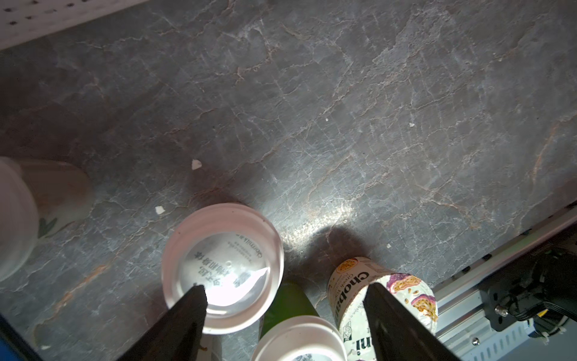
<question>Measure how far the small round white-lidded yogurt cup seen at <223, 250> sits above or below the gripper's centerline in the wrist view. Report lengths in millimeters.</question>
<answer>2 mm up</answer>
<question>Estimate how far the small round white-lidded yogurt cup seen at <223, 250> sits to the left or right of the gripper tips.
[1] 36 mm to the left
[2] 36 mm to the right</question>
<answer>[1] 36 mm to the left</answer>
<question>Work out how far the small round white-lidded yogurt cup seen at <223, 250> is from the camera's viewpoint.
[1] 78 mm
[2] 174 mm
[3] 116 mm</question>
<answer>[3] 116 mm</answer>
